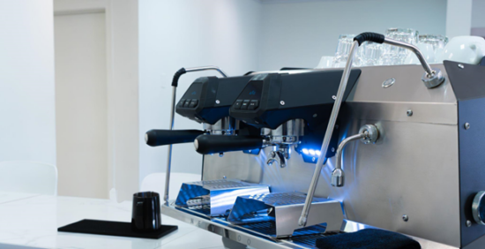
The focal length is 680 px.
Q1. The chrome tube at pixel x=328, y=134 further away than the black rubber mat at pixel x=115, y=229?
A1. no

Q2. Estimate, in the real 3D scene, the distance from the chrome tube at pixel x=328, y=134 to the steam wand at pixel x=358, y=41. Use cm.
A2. Around 17.2 centimeters, point to point.

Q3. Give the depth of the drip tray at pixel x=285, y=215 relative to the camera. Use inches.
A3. Approximately 49.8 inches.

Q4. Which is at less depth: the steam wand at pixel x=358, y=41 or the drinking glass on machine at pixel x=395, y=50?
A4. It's the steam wand.

